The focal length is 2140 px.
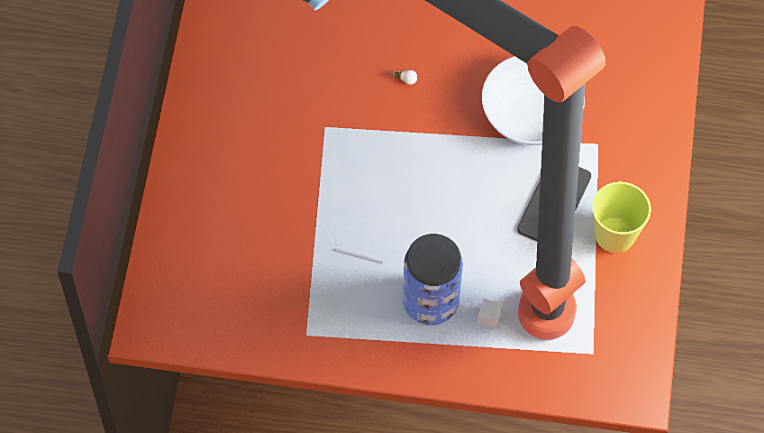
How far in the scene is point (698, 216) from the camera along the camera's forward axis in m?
4.304

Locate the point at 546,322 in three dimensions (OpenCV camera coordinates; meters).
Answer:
(0.247, 0.159, 3.212)

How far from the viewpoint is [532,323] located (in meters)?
3.211

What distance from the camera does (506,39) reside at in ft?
8.769

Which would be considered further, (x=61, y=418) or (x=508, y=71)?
(x=61, y=418)

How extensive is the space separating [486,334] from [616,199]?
0.955 ft

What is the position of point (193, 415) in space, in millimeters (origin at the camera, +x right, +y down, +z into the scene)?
(-362, 381, 4102)

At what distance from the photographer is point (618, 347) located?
323.3 centimetres

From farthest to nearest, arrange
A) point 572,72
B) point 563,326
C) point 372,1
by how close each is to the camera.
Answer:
point 372,1 → point 563,326 → point 572,72

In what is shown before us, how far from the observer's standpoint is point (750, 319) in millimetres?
4203

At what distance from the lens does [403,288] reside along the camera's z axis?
10.555ft

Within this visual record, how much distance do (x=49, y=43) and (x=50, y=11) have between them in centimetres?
8.0

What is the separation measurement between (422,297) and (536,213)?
275 millimetres

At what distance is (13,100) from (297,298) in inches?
53.34

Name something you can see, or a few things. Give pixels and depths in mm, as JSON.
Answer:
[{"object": "cup", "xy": [619, 216], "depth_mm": 3321}, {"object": "block", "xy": [489, 313], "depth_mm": 3223}]

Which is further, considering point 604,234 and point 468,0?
point 604,234

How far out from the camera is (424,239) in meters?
3.141

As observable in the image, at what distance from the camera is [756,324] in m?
4.199
